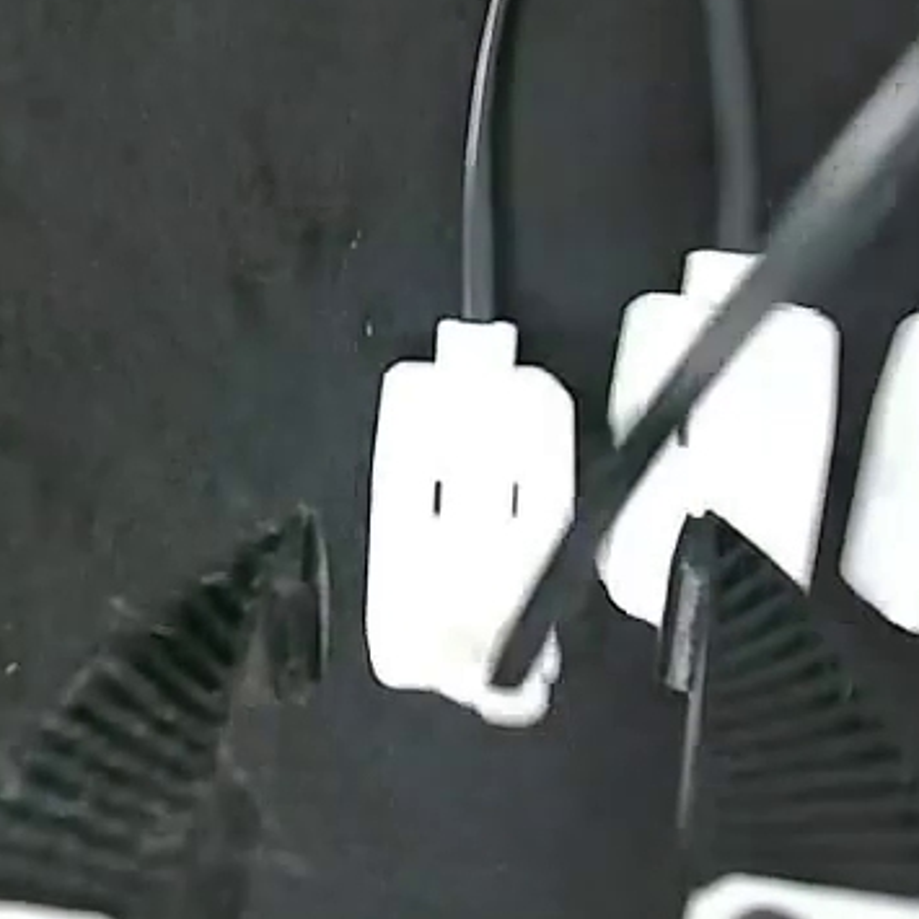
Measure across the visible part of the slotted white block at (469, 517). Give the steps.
Actual size ≈ 6.0 cm
Edge pixels: (454, 699), (485, 325)
Size in the image = √((485 - 454)² + (699 - 325)²) = 375 px
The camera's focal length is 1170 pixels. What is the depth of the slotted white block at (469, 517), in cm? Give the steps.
Depth = focal length · actual size / size in the image = 1170 · 6.0 / 375 = 18.7 cm
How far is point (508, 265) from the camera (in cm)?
18.8
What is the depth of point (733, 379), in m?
0.18
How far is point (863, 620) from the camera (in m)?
0.21
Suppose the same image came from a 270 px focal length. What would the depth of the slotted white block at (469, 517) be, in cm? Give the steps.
Depth = focal length · actual size / size in the image = 270 · 6.0 / 375 = 4.3 cm
